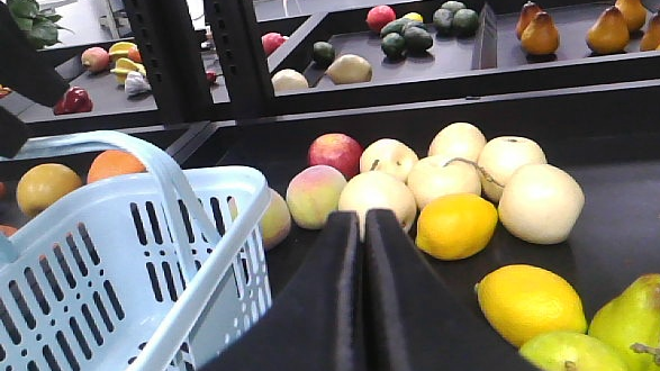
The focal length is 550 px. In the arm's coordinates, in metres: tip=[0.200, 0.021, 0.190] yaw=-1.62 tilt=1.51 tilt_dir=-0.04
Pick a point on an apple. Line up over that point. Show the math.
Apple: at (588, 365)
Going straight down, the gripper lands: below the image
Gap right in the image ≈ 0.119 m
Gap up in the image ≈ 0.153 m
Image right, in the arm's axes = (cos(yaw), sin(yaw)) = (cos(-1.62), sin(-1.62)) = (-0.049, -0.999)
Image up, in the arm's axes = (-sin(yaw), cos(yaw)) = (0.999, -0.049)
Move = gap right × image right + gap up × image up = 0.119 × (-0.049, -0.999) + 0.153 × (0.999, -0.049) = (0.147, -0.126) m
New position = tip + move = (0.200, 0.021) + (0.147, -0.126) = (0.347, -0.105) m
Length of the move = √(0.147² + (-0.126)²) = 0.194 m
Already lined up (within 0.02 m)? 0.194 ≥ 0.02, so no
